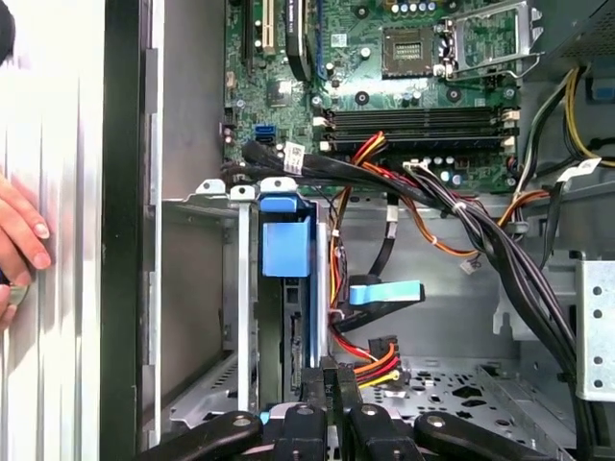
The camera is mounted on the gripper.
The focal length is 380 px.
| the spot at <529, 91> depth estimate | 31.3 cm |
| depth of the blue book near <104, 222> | Can't see any blue book |
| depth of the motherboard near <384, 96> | 31.8 cm |
